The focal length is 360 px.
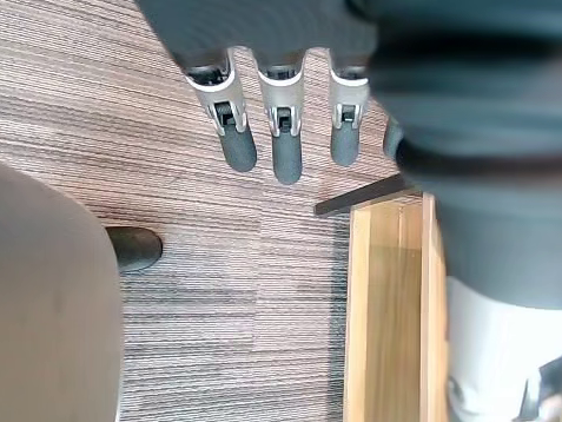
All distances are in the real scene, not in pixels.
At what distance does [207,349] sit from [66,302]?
40.8cm

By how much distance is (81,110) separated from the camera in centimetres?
49.7

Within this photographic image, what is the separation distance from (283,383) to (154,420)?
0.619 ft

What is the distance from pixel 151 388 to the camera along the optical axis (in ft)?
1.594

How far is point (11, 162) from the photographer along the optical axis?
463 millimetres

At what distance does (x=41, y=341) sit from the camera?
0.127m

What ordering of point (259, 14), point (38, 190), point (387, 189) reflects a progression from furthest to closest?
point (387, 189), point (38, 190), point (259, 14)

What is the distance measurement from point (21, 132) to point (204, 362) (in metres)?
0.385

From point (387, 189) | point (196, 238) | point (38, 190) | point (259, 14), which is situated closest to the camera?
point (259, 14)

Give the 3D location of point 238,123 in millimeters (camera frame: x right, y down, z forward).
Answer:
(-17, -37, 151)

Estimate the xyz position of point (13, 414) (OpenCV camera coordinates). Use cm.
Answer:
(-8.2, 6.2, 11.0)

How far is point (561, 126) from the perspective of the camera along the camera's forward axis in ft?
0.137

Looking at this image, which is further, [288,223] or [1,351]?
[288,223]

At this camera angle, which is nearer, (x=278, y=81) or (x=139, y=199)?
(x=278, y=81)

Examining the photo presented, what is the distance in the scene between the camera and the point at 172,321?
50.5 cm

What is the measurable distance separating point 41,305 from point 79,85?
456 mm

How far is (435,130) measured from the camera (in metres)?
0.050

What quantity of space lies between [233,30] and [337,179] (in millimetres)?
566

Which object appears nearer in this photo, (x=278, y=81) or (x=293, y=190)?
(x=278, y=81)

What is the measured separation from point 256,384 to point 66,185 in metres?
0.386

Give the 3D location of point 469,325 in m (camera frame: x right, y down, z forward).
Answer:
(0.033, 0.020, 0.059)

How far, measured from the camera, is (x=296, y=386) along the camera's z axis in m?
0.554

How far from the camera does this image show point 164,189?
1.710 feet
